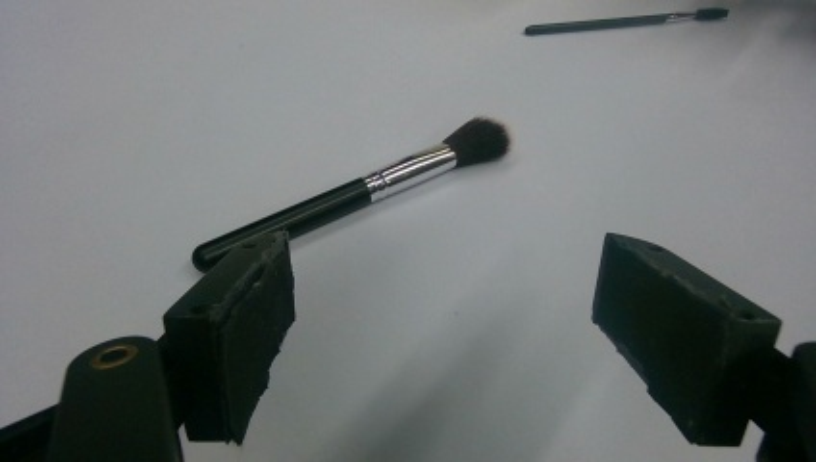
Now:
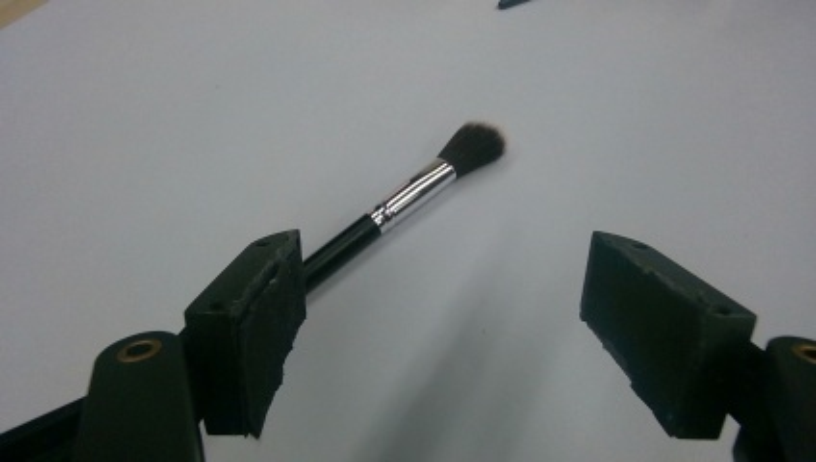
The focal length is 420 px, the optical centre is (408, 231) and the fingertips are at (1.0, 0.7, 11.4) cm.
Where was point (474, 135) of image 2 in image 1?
[481, 128]
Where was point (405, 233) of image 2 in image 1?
[398, 208]
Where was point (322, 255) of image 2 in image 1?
[303, 207]
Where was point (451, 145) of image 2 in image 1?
[457, 133]
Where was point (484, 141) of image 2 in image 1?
[489, 135]
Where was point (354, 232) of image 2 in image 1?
[343, 193]
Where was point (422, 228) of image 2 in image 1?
[418, 208]
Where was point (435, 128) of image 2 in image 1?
[441, 120]
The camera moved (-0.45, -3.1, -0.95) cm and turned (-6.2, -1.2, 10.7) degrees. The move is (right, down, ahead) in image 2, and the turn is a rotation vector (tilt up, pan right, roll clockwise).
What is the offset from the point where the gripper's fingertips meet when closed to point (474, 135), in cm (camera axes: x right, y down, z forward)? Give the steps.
Match in image 1: (481, 128)
Lens distortion: small
Corrected for the turn = (481, 128) rotated by (6.2, 1.2, -10.7) degrees = (467, 65)
Parallax in y = 65 − 135 = -70 px
Pixels from centre = 65 − 231 = -166 px
Depth = (focal length × move down − pixels from centre × move ahead) ÷ parallax = (420 × (-3.1) − (-166) × (-0.95)) ÷ (-70) = (-1302 − 157.7) ÷ (-70) = -1459.7 ÷ (-70) = 20.9 cm
Right of the camera = (x − centre x) × depth ÷ focal length = (474 − 408) × 20.9 ÷ 420 = 3.3 cm
Down from the camera = (y − centre y) × depth ÷ focal length = (135 − 231) × 20.9 ÷ 420 = -4.8 cm
Offset = (right, down, depth) − fingertips = (3.3, -4.8, 20.9) − (1.0, 0.7, 11.4) = (2.3, -5.5, 9.5) cm
Between the fingers? no
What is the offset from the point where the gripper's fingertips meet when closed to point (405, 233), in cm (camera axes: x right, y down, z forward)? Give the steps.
Match in image 1: (398, 208)
Lens distortion: small
Corrected for the turn = (398, 208) rotated by (6.2, 1.2, -10.7) degrees = (398, 164)
Parallax in y = 164 − 233 = -69 px
Pixels from centre = 164 − 231 = -67 px
Depth = (focal length × move down − pixels from centre × move ahead) ÷ parallax = (420 × (-3.1) − (-67) × (-0.95)) ÷ (-69) = (-1302 − 63.65) ÷ (-69) = -1365.65 ÷ (-69) = 19.8 cm
Right of the camera = (x − centre x) × depth ÷ focal length = (405 − 408) × 19.8 ÷ 420 = -0.1 cm
Down from the camera = (y − centre y) × depth ÷ focal length = (233 − 231) × 19.8 ÷ 420 = 0.1 cm
Offset = (right, down, depth) − fingertips = (-0.1, 0.1, 19.8) − (1.0, 0.7, 11.4) = (-1.1, -0.6, 8.4) cm
Between the fingers? no
